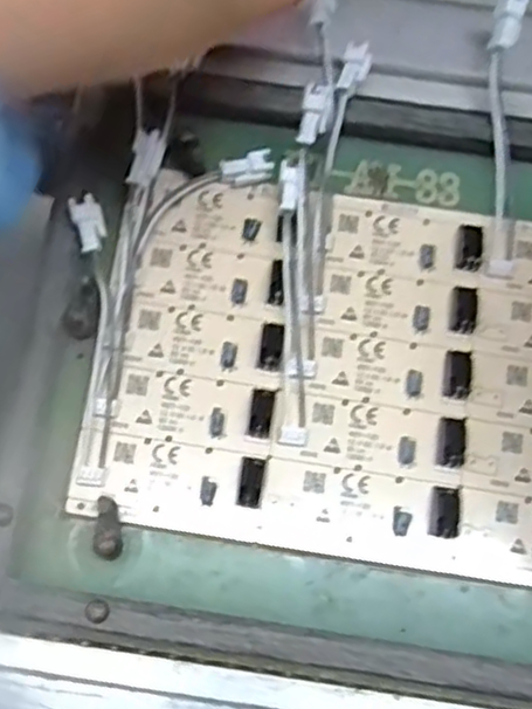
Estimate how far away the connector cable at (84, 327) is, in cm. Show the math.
Edge pixels: (87, 191), (84, 480)
Actual span ≈ 9.8 cm
Span in pixels = √((87 - 84)² + (480 - 191)²) = 289 px
Focal length ≈ 790 px
Depth = focal length × actual span / span in pixels = 790 × 9.8 / 289 = 26.8 cm
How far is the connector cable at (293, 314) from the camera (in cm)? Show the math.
Edge pixels: (293, 153), (293, 445)
Actual span ≈ 10.1 cm
Span in pixels = 445 - 153 = 292 px
Depth = focal length × actual span / span in pixels = 790 × 10.1 / 292 = 27.3 cm
